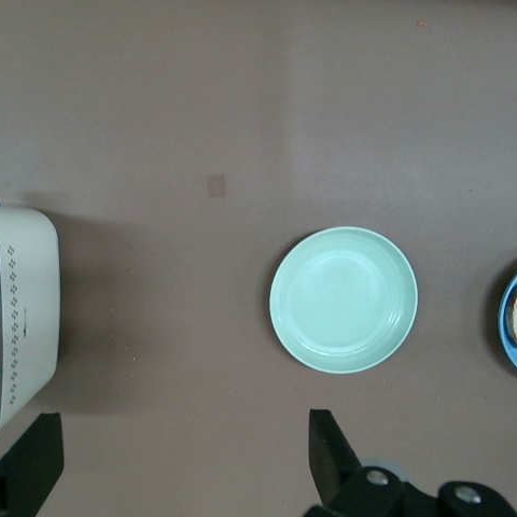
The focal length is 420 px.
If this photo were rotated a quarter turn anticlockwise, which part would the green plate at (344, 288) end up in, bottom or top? Top.
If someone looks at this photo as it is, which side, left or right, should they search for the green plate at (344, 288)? Right.
